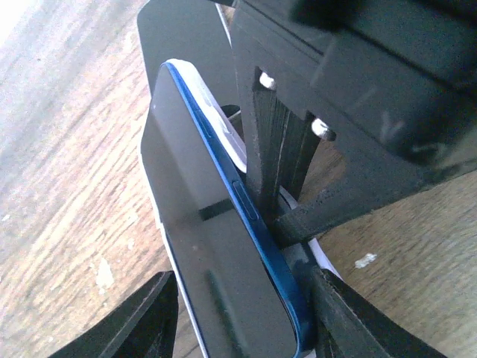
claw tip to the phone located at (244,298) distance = 1 cm
